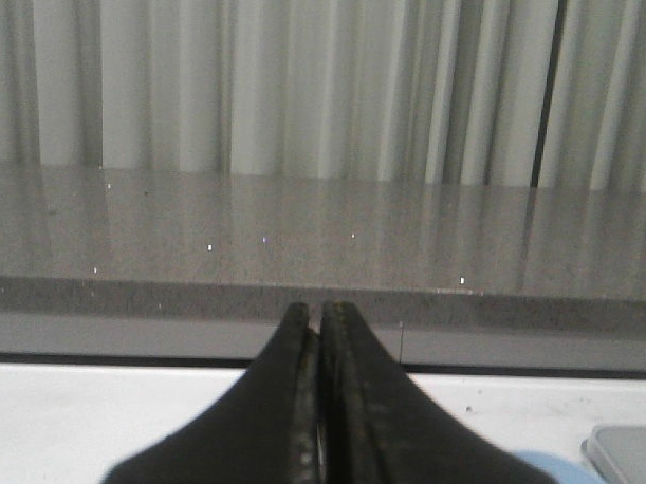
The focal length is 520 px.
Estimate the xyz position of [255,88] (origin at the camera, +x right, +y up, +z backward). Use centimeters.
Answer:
(-14.0, 31.8, -106.1)

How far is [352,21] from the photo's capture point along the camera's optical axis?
3.497ft

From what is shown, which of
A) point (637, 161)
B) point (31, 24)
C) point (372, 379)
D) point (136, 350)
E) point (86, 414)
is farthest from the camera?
point (637, 161)

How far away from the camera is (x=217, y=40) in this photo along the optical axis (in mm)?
1058

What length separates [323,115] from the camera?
1.094 meters

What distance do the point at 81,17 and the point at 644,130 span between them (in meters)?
1.216

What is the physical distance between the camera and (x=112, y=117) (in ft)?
3.515

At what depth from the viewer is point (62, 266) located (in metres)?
0.552

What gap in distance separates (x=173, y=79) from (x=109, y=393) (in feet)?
2.443

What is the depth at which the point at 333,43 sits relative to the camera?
3.426 feet

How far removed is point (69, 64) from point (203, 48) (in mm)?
275

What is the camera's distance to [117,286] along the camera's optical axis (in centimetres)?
52.8

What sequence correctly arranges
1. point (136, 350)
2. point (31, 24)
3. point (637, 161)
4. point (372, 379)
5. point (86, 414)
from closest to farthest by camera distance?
point (372, 379) < point (86, 414) < point (136, 350) < point (31, 24) < point (637, 161)

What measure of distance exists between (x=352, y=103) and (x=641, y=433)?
854 millimetres

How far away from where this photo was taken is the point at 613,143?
44.39 inches

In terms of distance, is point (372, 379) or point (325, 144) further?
point (325, 144)

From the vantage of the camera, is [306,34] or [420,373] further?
[306,34]

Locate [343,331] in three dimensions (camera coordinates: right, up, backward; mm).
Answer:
(4, -18, -104)

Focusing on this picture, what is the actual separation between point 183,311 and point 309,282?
13.3 centimetres

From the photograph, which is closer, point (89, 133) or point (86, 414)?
point (86, 414)

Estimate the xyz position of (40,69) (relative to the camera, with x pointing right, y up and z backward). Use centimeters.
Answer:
(-56.5, 34.6, -103.6)

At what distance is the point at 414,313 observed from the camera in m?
0.543

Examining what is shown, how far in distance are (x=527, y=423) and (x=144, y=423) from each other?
13.66 inches
